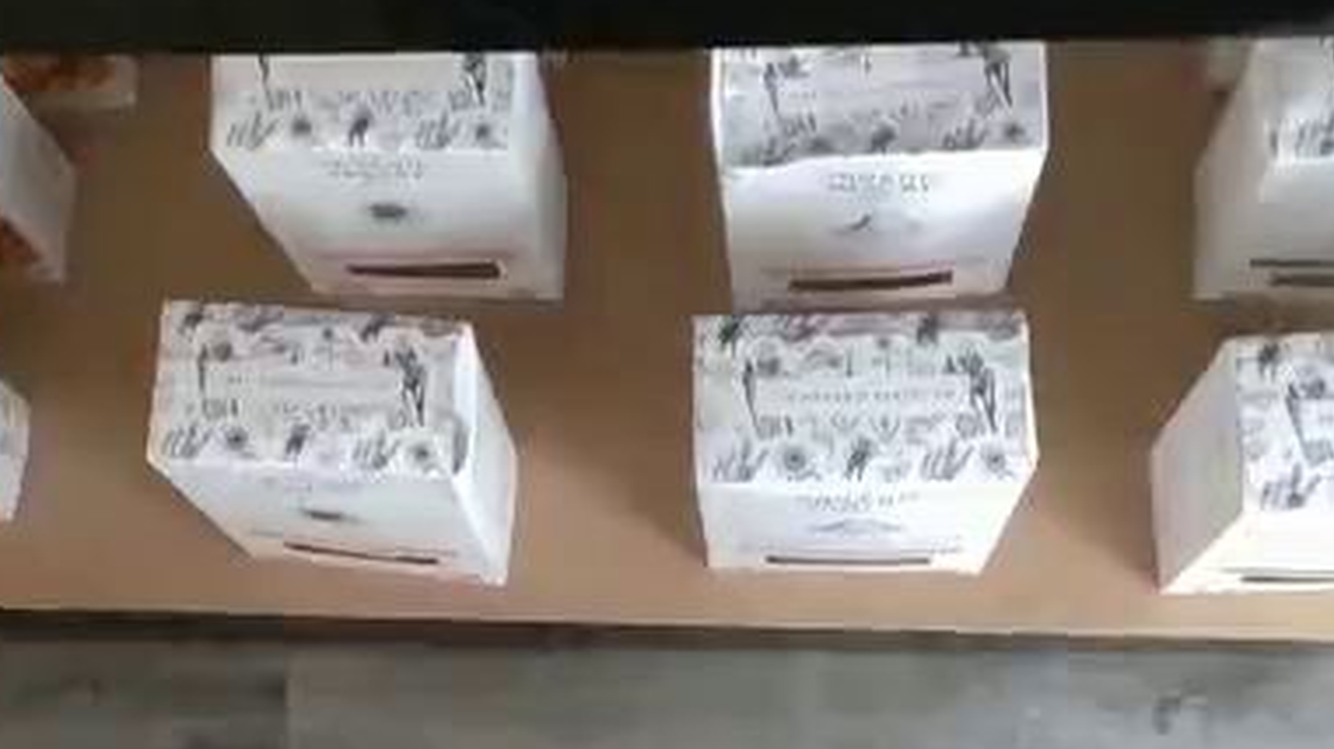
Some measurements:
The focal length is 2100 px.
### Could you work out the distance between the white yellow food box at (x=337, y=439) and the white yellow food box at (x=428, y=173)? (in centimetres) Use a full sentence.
The actual distance between the white yellow food box at (x=337, y=439) and the white yellow food box at (x=428, y=173) is close to 13.1 cm.

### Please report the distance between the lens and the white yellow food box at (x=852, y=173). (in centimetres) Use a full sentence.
From the lens, the white yellow food box at (x=852, y=173) is about 81.9 cm away.

